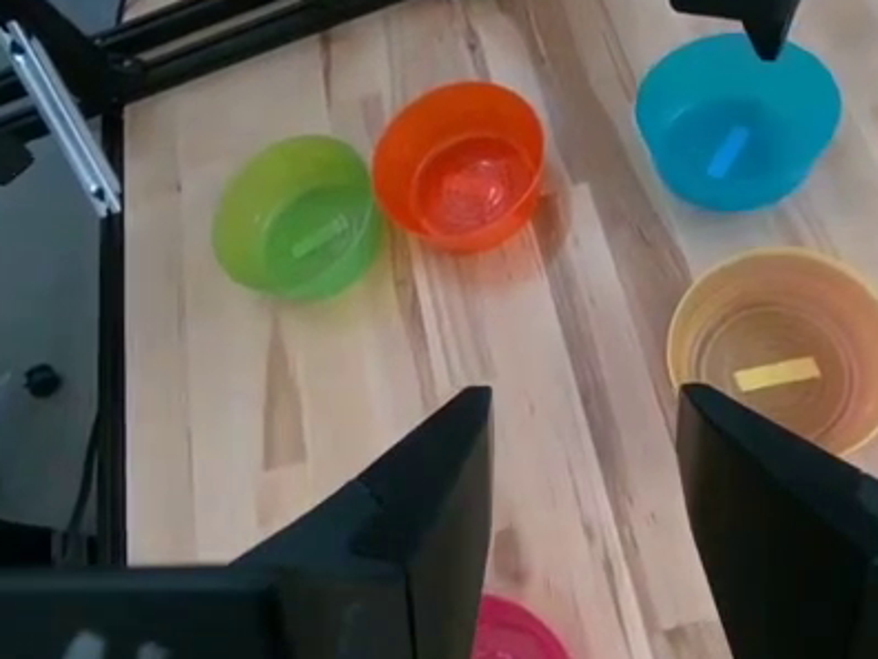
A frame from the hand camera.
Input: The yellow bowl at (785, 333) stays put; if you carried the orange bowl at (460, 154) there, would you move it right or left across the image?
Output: right
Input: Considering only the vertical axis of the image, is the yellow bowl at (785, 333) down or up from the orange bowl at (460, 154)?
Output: down
